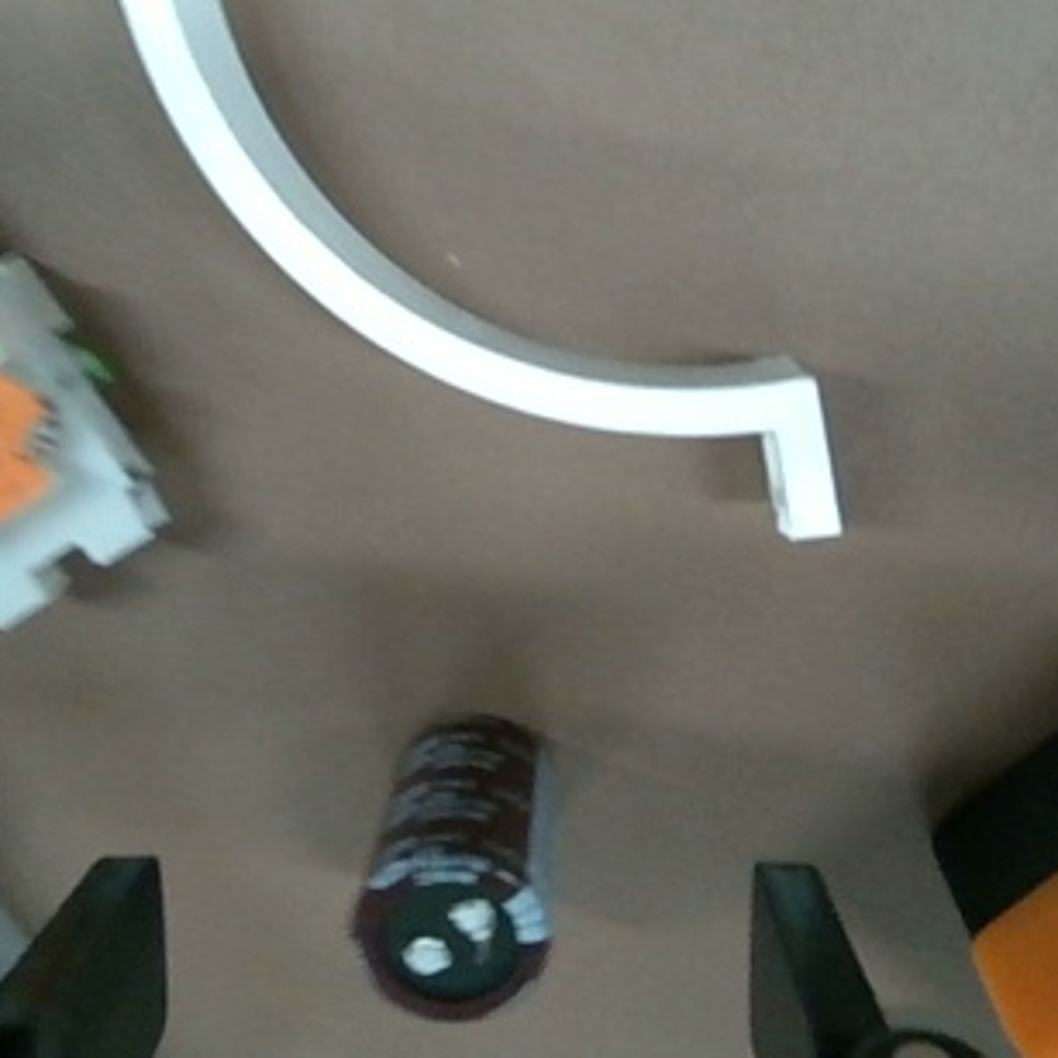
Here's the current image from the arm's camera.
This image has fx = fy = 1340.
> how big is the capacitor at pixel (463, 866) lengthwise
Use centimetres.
5.0 cm
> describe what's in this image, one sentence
Two dark gripper fingers over a brown surface with a dark maroon cylindrical capacitor between them, a curved white part with a bent end above it, a grey-white and orange object at the left edge, and a black and orange object at the right edge.
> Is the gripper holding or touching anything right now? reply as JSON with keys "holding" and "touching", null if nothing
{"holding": null, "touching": null}
